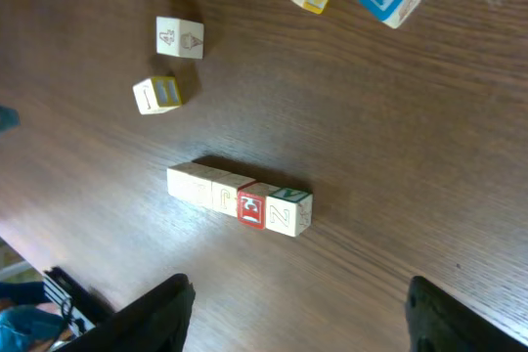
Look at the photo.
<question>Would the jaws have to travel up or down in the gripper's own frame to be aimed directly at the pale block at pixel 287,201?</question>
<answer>down</answer>
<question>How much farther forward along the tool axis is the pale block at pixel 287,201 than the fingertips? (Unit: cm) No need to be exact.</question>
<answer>15</answer>
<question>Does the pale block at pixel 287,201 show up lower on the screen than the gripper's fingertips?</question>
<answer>no</answer>
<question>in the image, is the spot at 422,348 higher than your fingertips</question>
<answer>no</answer>
